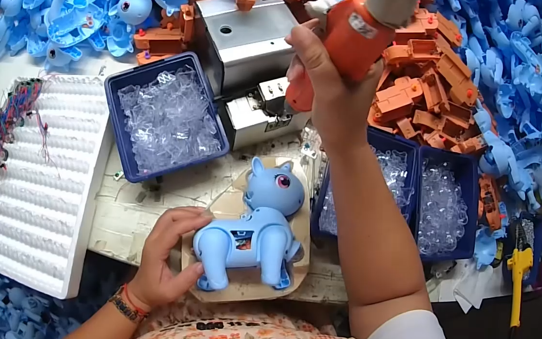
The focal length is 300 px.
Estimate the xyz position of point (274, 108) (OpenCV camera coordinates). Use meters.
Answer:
(0.006, -0.080, 0.387)

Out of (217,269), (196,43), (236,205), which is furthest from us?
(196,43)

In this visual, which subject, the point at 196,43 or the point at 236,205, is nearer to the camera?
the point at 236,205

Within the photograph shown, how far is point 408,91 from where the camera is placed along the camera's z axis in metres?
0.447

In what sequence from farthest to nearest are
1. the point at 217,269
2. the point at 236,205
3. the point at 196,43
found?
the point at 196,43 > the point at 236,205 > the point at 217,269

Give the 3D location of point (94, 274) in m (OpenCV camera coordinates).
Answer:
(-0.492, 0.320, 0.711)

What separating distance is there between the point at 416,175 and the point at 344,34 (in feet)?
0.951

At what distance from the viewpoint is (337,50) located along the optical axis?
19.9 centimetres

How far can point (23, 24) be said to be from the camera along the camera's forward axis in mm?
433

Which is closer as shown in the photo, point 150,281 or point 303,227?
point 150,281

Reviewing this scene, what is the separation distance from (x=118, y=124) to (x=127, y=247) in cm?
17.5

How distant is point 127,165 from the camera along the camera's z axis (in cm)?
35.5

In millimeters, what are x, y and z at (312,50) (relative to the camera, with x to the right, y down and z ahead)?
(32, -84, 200)

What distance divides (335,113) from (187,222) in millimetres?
201

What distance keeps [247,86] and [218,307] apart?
12.05 inches

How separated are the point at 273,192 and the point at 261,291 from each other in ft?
0.413

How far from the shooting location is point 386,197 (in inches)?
10.64

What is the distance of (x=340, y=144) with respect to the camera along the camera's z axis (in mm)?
246

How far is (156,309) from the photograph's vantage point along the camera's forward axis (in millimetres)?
362

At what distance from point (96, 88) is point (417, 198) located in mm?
529

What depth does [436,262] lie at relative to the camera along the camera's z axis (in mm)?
408

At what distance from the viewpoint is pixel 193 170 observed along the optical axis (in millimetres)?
429

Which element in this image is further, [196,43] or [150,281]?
[196,43]
